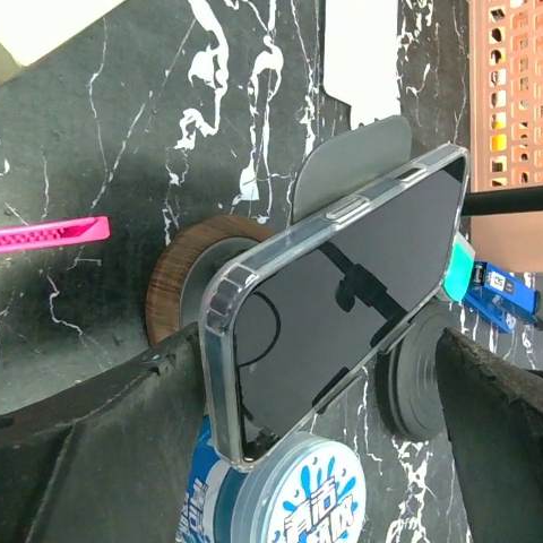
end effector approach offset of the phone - 0.007 m
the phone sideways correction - left 0.003 m
